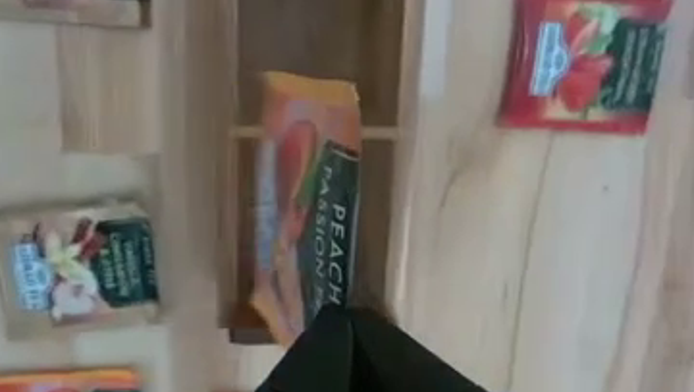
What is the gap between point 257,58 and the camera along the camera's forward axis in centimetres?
27.4

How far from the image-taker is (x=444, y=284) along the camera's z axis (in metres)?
0.33

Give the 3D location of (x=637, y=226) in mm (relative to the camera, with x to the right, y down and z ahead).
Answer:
(150, 17, 341)

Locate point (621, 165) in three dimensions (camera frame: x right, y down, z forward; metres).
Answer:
(0.137, -0.015, 0.330)

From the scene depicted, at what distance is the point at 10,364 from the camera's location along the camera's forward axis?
0.943 feet

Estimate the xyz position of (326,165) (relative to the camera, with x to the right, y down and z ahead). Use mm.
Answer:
(-4, -5, 113)

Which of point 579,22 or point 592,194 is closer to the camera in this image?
point 579,22

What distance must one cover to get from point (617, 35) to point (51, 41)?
258 mm

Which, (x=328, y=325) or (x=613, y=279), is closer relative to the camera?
(x=328, y=325)

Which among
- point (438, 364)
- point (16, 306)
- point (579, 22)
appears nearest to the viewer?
point (438, 364)

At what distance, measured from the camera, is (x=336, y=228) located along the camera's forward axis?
11.2 cm

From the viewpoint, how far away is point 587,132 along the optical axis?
1.053ft

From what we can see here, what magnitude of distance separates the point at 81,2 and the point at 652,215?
297mm

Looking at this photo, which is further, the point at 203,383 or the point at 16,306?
the point at 203,383

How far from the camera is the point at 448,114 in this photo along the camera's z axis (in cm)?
30.5

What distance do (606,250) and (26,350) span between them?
299 mm

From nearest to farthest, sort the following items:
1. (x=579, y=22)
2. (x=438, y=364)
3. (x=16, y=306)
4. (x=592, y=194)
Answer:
(x=438, y=364) < (x=16, y=306) < (x=579, y=22) < (x=592, y=194)

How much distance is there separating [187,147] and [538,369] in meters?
0.22

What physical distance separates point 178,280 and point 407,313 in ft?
0.39

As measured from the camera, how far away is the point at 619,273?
13.61 inches

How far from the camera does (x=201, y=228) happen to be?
0.29 metres

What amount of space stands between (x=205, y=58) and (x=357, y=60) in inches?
2.65

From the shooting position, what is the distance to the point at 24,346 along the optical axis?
28.7 centimetres
